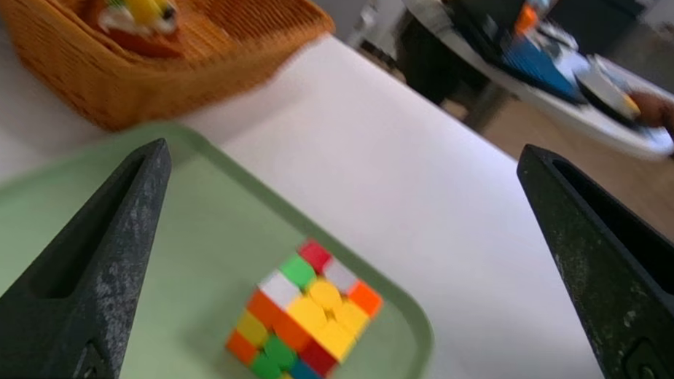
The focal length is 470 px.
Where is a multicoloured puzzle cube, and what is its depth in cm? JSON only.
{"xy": [315, 306], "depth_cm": 24.3}
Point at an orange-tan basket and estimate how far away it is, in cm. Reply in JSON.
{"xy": [250, 20], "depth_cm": 53.2}
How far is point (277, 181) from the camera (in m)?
0.40
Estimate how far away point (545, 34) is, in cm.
113.9
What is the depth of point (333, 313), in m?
0.24
